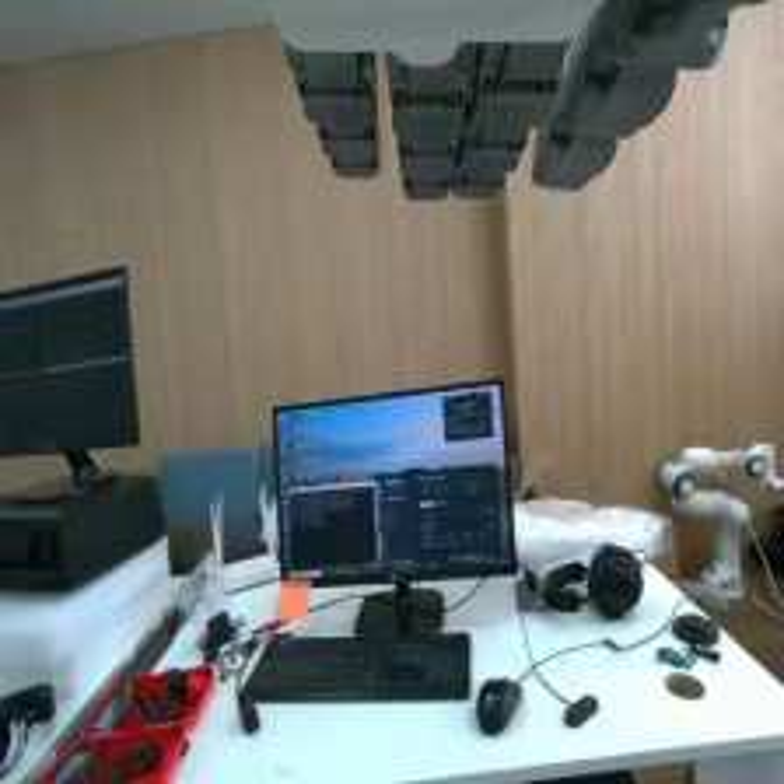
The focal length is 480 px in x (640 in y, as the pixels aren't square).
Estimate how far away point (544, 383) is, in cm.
248.6
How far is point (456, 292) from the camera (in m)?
2.741
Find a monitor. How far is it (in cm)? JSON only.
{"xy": [400, 488], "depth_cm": 106.8}
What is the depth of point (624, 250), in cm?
248.8
